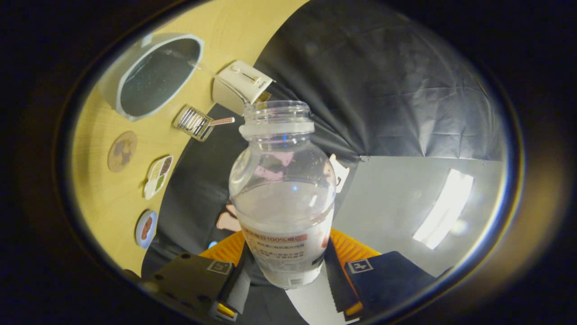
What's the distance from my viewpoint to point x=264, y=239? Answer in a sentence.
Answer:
Looking through the camera, point x=264, y=239 is about 0.072 m away.
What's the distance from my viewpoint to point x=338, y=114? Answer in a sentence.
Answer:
Looking through the camera, point x=338, y=114 is about 1.041 m away.
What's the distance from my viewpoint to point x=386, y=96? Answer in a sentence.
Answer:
Looking through the camera, point x=386, y=96 is about 0.665 m away.
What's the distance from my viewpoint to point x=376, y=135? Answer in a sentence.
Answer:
Looking through the camera, point x=376, y=135 is about 1.109 m away.
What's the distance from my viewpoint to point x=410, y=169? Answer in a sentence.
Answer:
Looking through the camera, point x=410, y=169 is about 1.225 m away.
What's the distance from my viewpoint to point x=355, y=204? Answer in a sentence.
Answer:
Looking through the camera, point x=355, y=204 is about 1.470 m away.
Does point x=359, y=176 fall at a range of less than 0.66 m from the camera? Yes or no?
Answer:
no
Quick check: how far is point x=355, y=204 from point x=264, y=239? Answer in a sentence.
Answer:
The distance separating point x=355, y=204 and point x=264, y=239 is roughly 1.625 m.
